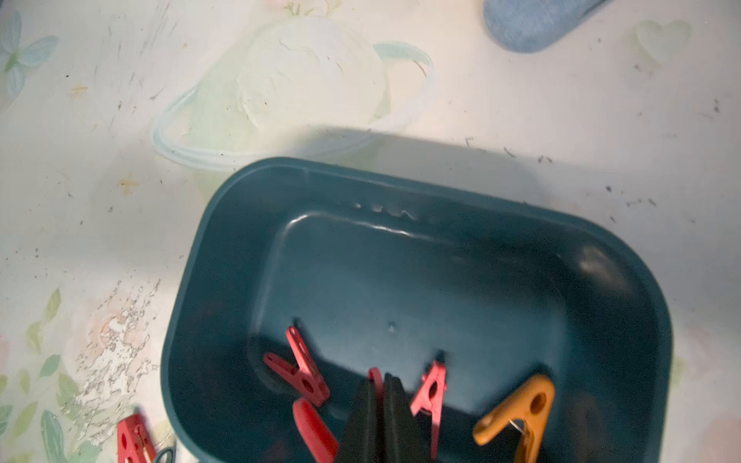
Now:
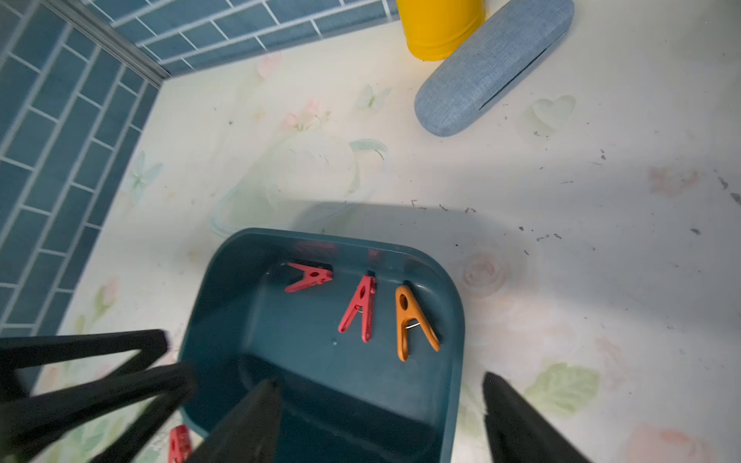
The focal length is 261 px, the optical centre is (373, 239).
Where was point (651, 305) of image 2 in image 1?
out of view
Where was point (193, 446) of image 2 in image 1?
[158, 441]
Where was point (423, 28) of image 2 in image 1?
out of view
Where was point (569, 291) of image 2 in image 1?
[660, 268]
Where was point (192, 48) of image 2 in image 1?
out of view
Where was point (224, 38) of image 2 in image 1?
out of view
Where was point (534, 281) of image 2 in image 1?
hidden
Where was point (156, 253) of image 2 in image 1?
[63, 177]
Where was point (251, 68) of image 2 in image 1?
out of view
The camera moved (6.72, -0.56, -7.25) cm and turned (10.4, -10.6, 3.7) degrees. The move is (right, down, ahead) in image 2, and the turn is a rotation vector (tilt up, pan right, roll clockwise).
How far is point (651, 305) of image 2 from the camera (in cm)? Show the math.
Same point in image 1: out of view, so can't triangulate
Estimated depth ≈ 18.3 cm
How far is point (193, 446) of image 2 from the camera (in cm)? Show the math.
Same point in image 1: (158, 441)
Lens distortion: small, but non-square pixels can throw off triangulation
Estimated depth ≈ 28.7 cm
